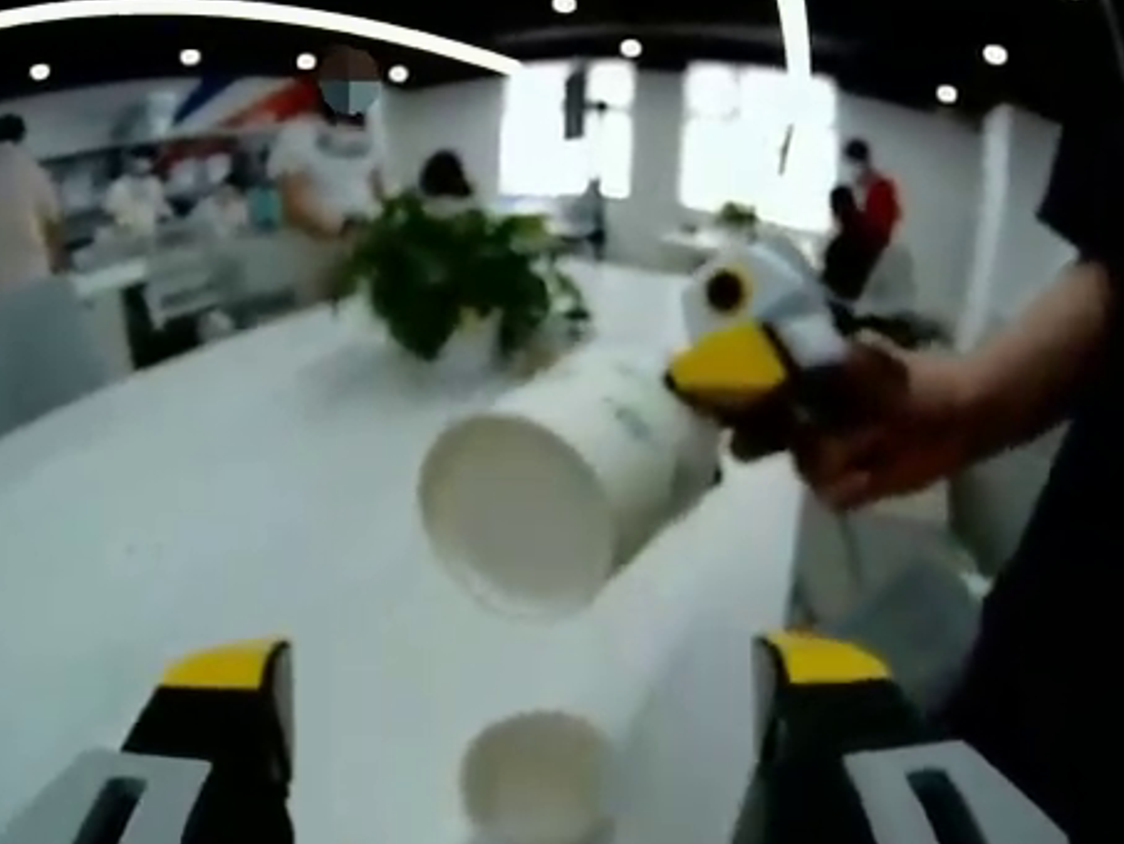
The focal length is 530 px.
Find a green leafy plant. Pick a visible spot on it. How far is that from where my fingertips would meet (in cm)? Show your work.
Where the fingertips would meet: at (499, 624), depth ≈ 12.4 cm
Green leafy plant: at (432, 271), depth ≈ 71.9 cm
Ahead = object depth - fingertip depth = 71.9 - 12.4 = 59.5 cm
Right of the fingertips ≈ -10.7 cm
Down from the fingertips ≈ -26.2 cm
Distance = sqrt(ahead^2 + right^2 + down^2) = sqrt(59.5^2 + (-10.7)^2 + (-26.2)^2) = 65.9 cm
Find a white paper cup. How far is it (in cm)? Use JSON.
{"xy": [540, 493], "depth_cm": 12.2}
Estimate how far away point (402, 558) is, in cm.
48.8
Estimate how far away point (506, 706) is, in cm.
34.3
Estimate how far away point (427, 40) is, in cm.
391.9
